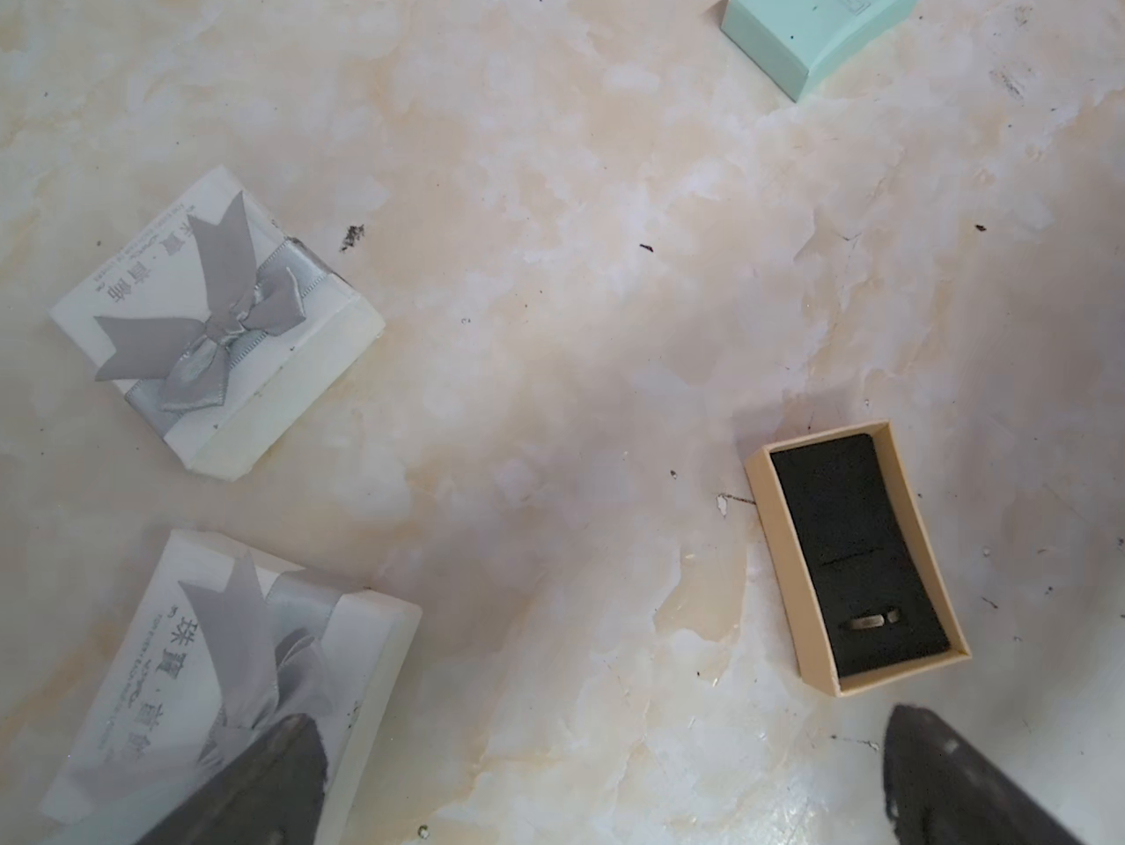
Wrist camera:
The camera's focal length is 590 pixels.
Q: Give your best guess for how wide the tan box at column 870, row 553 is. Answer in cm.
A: Looks like 5.3 cm.
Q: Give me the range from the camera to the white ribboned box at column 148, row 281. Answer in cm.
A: Maybe 19.6 cm.
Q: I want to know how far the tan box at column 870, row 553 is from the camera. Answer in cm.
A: Around 20.7 cm.
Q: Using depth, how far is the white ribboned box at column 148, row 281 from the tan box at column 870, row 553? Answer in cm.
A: Roughly 26.0 cm in a straight line.
